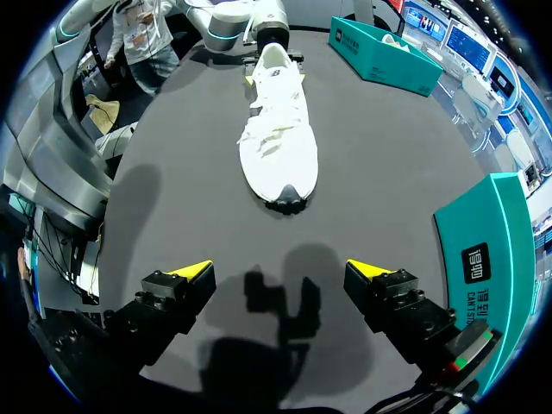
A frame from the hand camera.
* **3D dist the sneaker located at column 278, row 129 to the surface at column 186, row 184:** 6.4 in
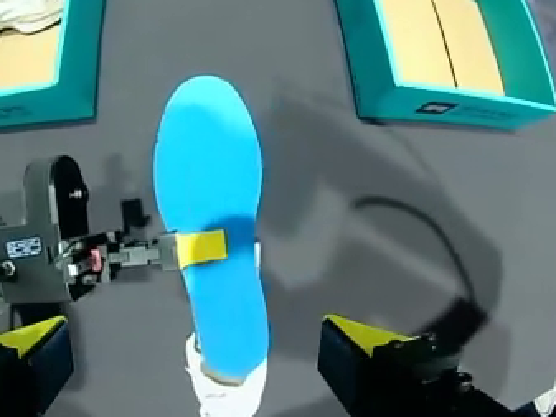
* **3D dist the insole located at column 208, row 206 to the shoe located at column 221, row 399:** 11.9 in
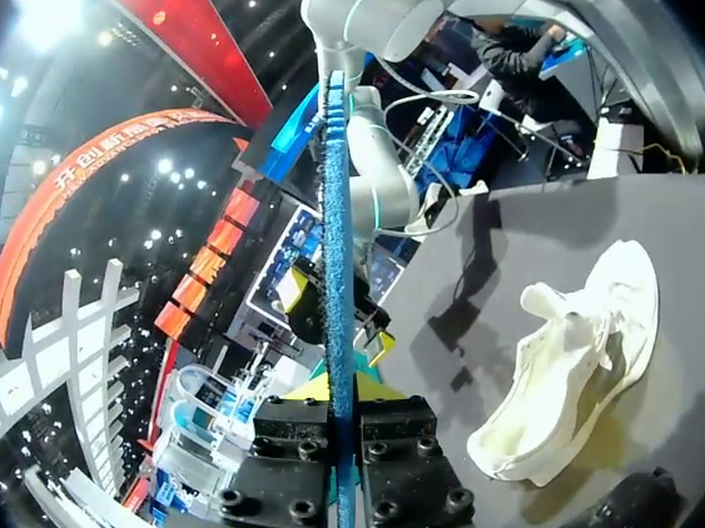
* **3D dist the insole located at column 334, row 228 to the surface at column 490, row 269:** 20.5 in
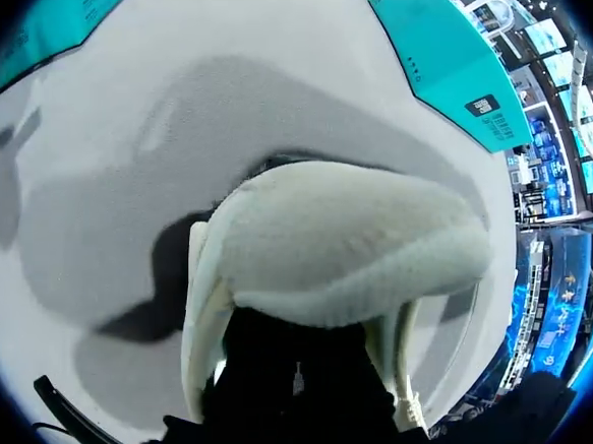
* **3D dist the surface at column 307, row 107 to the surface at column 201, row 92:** 3.3 in
